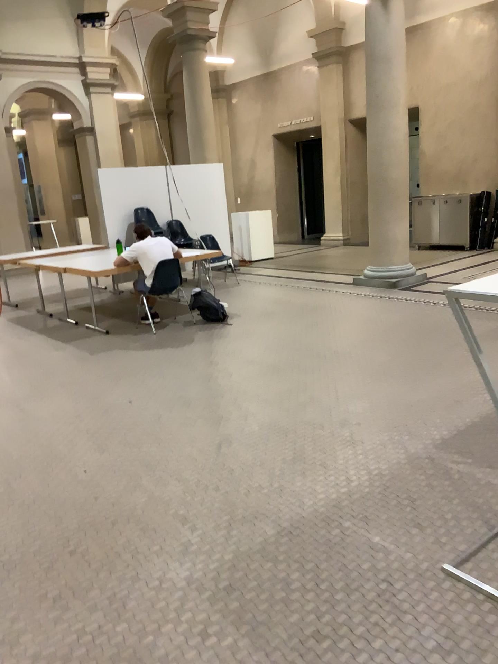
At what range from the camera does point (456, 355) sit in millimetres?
4602

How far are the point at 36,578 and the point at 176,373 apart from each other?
99.4 inches

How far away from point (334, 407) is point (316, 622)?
192 centimetres

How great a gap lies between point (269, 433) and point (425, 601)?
158 centimetres

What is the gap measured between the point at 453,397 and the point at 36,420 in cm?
290

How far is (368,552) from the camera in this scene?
224 centimetres

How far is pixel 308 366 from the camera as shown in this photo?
4.63 meters

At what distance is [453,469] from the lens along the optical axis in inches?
111

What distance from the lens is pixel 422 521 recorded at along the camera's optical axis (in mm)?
2414

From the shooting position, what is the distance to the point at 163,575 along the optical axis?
2199 mm

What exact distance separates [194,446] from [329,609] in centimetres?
151

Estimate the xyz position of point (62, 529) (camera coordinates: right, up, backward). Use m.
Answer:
(-0.86, -0.95, -2.56)

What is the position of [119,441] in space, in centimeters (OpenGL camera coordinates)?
(-81, -73, -345)

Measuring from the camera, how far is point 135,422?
372cm

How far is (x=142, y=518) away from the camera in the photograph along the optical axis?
260cm

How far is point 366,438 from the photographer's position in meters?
3.25

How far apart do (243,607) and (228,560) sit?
0.87ft

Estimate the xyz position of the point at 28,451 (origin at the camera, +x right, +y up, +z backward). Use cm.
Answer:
(-136, -79, -342)
